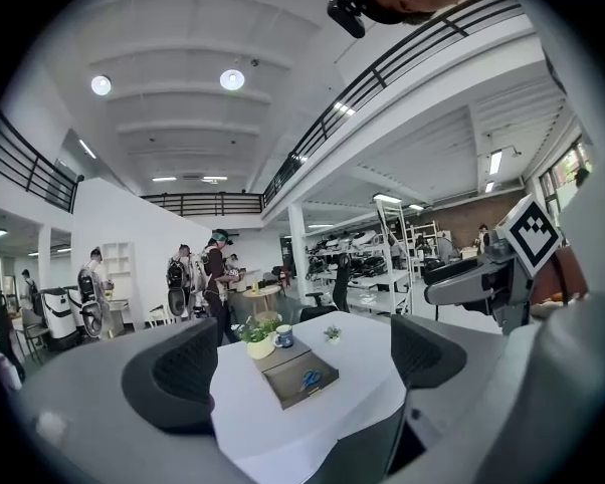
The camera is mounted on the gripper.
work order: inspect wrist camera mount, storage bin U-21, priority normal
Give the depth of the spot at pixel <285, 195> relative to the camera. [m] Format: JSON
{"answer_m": 3.47}
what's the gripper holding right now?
it isn't holding anything, the space between its jaws is open.
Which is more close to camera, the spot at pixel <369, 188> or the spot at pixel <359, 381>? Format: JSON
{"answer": "spot at pixel <359, 381>"}
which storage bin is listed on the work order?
the work order lists storage bin U-21.
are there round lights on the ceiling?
yes, there are round lights up on the ceiling.
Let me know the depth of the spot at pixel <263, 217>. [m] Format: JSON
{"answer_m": 5.17}
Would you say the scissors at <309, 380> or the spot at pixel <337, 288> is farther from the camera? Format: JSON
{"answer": "spot at pixel <337, 288>"}
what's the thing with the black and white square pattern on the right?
it's a printed visual marker tag, like the ones used for tracking.
